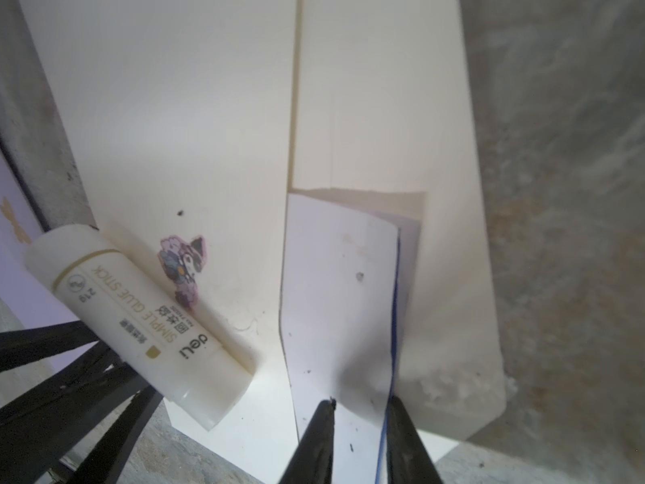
Tell me the horizontal and vertical moves to align the end effector with the cream envelope near column 169, row 105.
=> left 0.056 metres; up 0.090 metres
Is the gripper going to be short of the cream envelope near column 169, row 105 even after moving 0.066 metres in the direction it points?
=> no
How far left/right must the TCP travel to sit in line with the letter near column 341, row 293?
=> left 0.003 metres
How far is it, along the gripper's heading, from the fingertips to the letter near column 341, row 293?
=> 0.011 metres
sideways and vertical correction to aim the gripper at the white glue stick near column 140, row 319?
=> left 0.078 metres; up 0.024 metres
Up or down from the gripper's aim in the wrist cam: how far to the letter near column 341, row 293?
=> up 0.040 metres
The white glue stick near column 140, row 319: how far in front of the fingers, along the direction the hand points?
=> 0.020 metres
